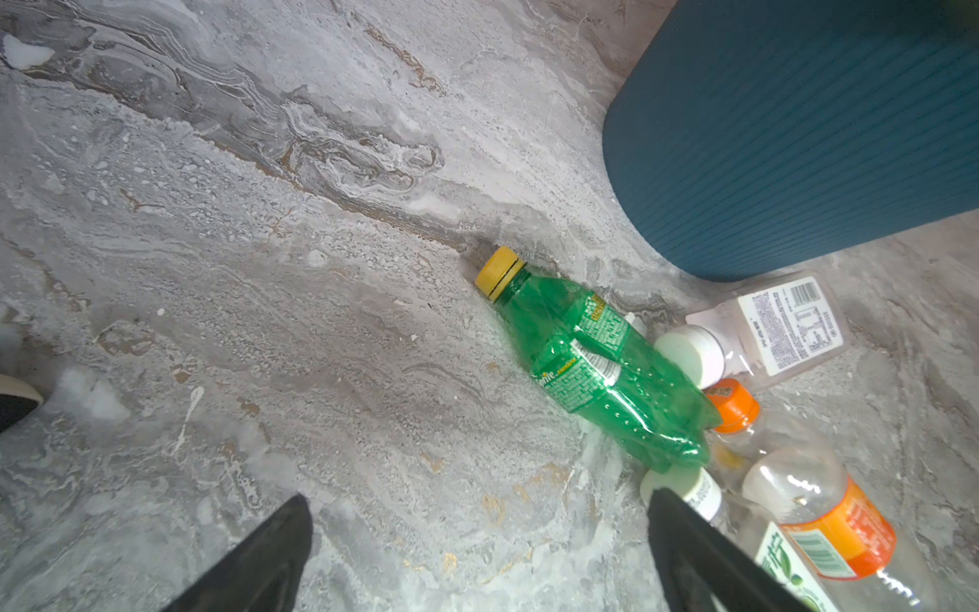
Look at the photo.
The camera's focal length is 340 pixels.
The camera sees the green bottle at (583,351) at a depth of 0.18 meters.
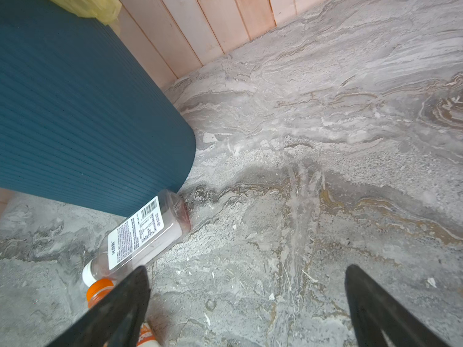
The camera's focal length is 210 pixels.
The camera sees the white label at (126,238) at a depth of 0.29 meters.
